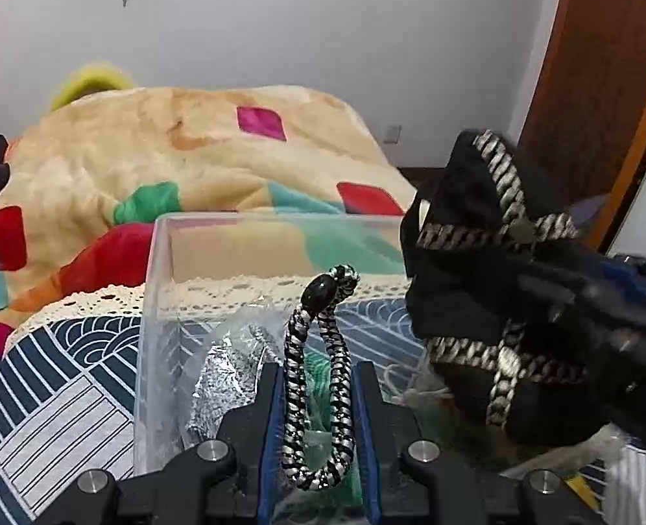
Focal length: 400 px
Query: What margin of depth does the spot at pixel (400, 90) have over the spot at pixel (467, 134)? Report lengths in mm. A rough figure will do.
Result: Seen from the camera, the spot at pixel (400, 90) lies further off than the spot at pixel (467, 134) by about 1526mm.
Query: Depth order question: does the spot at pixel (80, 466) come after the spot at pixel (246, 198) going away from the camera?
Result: No.
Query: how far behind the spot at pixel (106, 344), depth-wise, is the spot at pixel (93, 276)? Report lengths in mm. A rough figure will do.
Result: The depth of the spot at pixel (93, 276) exceeds that of the spot at pixel (106, 344) by 149mm.
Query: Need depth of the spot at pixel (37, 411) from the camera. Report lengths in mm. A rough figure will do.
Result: Relative to the camera, the spot at pixel (37, 411) sits at a depth of 155mm.
